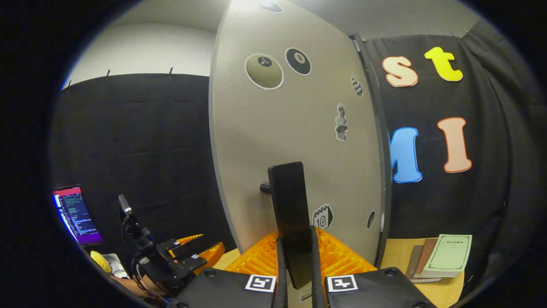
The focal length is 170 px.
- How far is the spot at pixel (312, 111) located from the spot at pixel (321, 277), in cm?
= 19.2
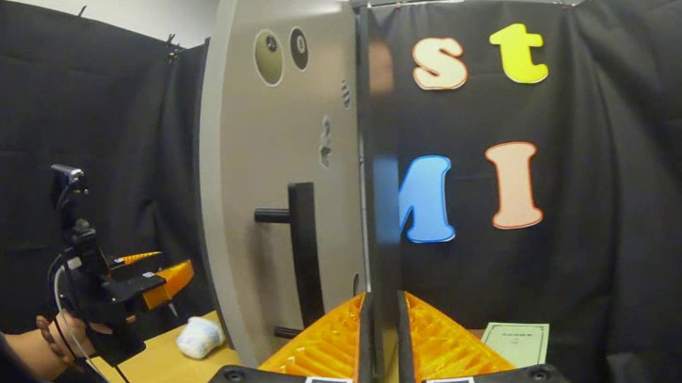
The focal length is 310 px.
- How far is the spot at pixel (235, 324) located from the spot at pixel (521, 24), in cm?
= 125.9
